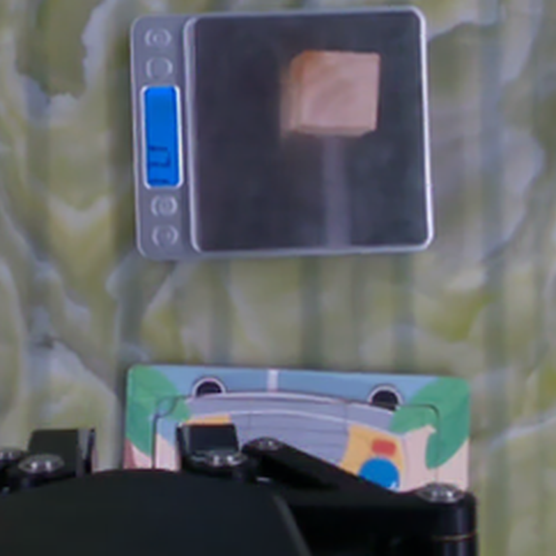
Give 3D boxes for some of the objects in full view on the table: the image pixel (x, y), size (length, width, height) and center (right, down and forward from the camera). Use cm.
- wooden block: [327, 93]; [3.4, 3.3, 4.7]; [1.9, -7.6, 43.6] cm
- digital kitchen scale: [286, 132]; [12.5, 10.3, 4.6]; [0.2, -6.1, 43.5] cm

